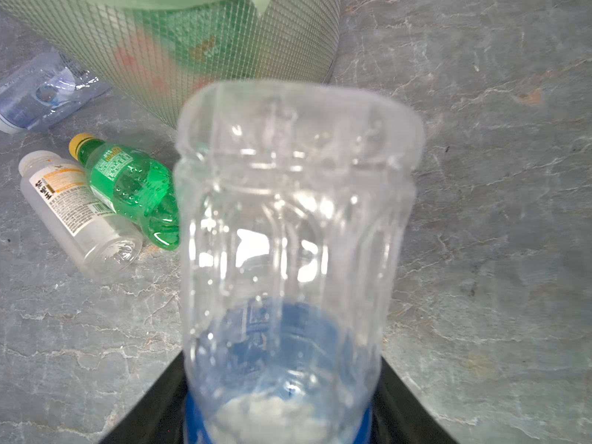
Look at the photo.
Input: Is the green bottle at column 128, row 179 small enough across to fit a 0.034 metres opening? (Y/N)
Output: N.
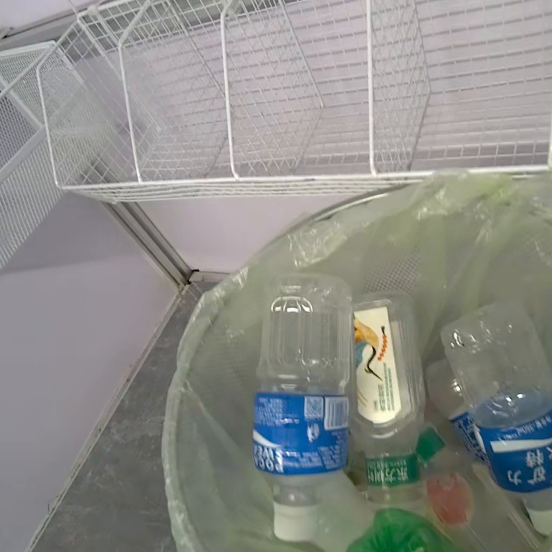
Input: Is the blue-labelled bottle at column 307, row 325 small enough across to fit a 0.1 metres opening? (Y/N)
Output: Y.
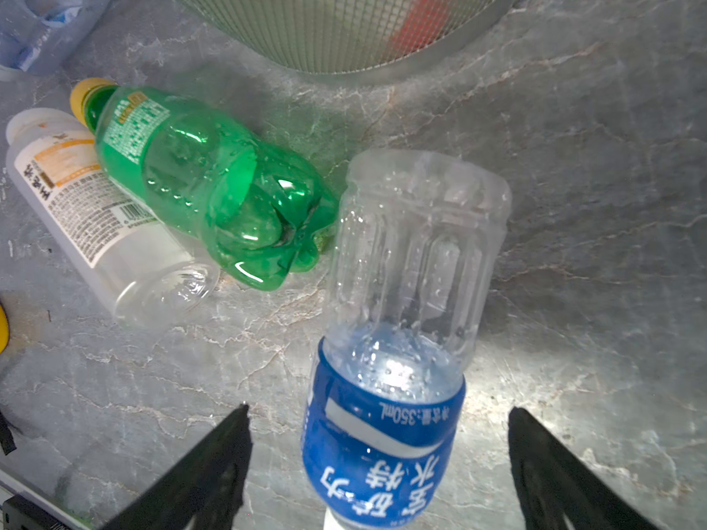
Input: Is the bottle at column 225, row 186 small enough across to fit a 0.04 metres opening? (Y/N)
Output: N.
